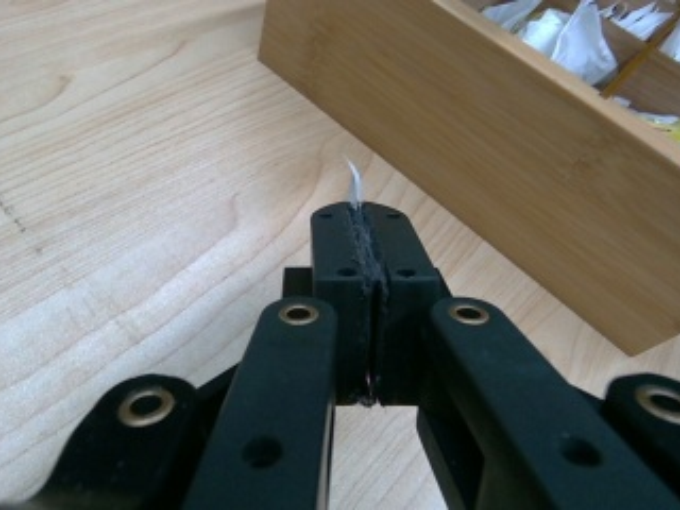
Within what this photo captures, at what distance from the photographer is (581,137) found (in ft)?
0.537

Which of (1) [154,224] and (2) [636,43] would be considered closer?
(1) [154,224]

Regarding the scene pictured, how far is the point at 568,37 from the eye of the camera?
7.78 inches

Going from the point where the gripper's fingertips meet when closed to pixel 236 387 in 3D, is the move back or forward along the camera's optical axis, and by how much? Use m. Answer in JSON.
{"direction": "back", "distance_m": 0.050}

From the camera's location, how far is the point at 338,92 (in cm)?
22.2

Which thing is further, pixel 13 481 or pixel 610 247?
pixel 610 247

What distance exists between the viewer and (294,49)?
0.739ft

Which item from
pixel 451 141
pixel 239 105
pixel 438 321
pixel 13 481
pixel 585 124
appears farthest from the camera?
pixel 239 105

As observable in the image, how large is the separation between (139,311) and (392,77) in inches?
5.47

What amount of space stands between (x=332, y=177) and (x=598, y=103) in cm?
10.5

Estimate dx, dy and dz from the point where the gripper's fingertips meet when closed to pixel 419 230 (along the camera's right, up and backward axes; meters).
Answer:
(0.029, 0.013, -0.093)

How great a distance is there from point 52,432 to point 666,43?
0.289 metres

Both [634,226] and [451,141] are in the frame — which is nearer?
[634,226]

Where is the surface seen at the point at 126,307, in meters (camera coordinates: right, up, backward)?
(-0.071, -0.017, -0.149)

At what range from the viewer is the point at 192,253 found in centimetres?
16.7

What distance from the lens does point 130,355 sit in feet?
0.462

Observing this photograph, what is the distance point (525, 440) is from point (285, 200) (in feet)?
0.503

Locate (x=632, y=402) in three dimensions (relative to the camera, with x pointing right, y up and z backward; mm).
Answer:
(38, -19, -61)

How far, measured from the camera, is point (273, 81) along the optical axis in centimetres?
23.7

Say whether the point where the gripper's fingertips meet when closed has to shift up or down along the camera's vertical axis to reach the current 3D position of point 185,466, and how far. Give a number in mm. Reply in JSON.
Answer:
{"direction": "down", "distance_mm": 24}

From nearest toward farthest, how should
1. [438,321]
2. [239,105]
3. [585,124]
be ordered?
1. [438,321]
2. [585,124]
3. [239,105]

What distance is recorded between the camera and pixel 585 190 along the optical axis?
172 millimetres

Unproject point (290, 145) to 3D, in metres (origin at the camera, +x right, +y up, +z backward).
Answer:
(-0.023, 0.051, -0.213)

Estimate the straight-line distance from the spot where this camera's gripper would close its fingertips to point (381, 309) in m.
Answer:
0.025

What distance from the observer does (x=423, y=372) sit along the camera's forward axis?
0.087 metres

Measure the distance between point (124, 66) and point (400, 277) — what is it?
0.194 m

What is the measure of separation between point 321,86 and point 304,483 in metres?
0.208
